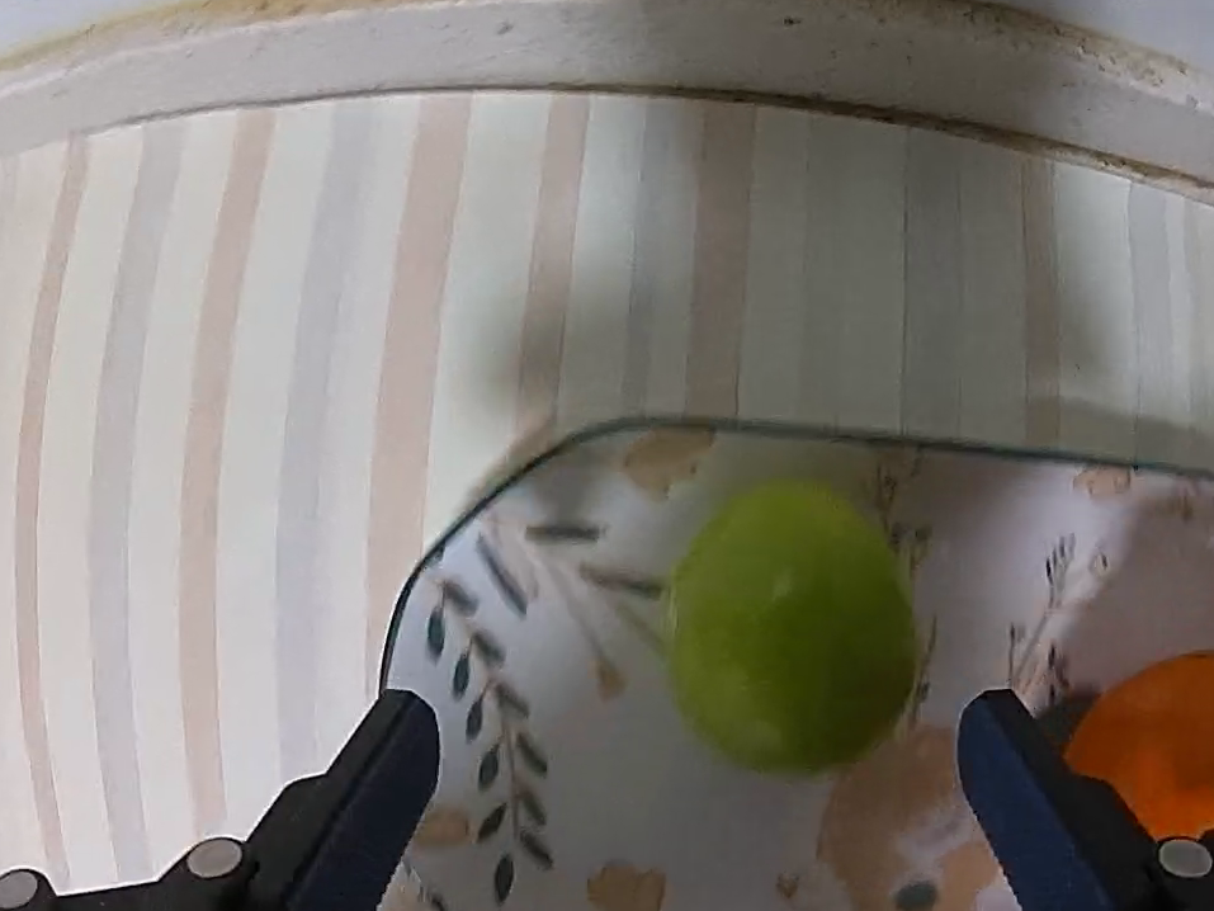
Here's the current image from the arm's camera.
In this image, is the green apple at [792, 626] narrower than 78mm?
Yes.
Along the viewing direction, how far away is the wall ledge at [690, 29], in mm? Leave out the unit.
170
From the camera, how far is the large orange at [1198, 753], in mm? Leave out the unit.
136
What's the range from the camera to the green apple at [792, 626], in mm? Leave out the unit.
139
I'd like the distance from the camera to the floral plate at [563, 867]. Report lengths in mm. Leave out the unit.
185
